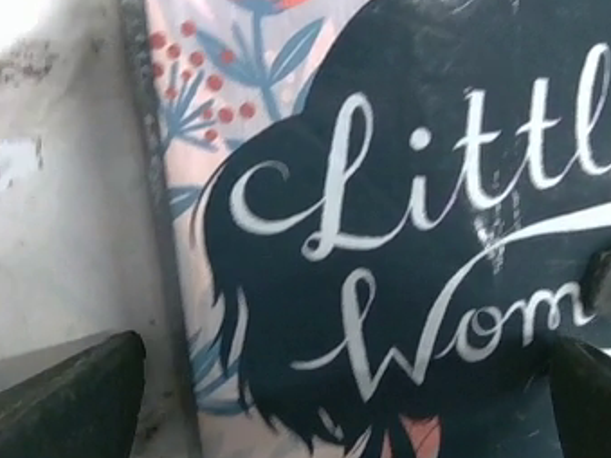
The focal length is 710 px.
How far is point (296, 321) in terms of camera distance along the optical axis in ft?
0.44

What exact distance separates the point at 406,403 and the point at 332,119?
0.06 m

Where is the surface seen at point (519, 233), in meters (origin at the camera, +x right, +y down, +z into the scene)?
(0.042, 0.001, 0.137)

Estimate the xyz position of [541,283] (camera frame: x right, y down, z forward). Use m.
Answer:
(0.048, 0.011, 0.139)

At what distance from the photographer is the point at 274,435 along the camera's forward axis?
5.56 inches

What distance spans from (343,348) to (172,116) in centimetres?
5.4

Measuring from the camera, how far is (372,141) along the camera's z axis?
12.9cm

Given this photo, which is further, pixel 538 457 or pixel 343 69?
pixel 538 457

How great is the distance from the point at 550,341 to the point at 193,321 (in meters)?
0.07

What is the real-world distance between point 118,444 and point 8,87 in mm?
70

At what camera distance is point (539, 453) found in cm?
14.8

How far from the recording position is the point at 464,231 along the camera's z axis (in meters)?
0.14

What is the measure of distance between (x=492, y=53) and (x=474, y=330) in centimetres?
5.4

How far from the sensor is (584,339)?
144 mm

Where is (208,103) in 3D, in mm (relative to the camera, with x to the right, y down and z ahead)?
(-16, -21, 125)

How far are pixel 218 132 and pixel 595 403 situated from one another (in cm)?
8.0

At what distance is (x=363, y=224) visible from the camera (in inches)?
5.23

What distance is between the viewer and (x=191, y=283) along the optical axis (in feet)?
0.43

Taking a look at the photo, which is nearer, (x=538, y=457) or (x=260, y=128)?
(x=260, y=128)

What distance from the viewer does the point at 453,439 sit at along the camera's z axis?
0.477 feet
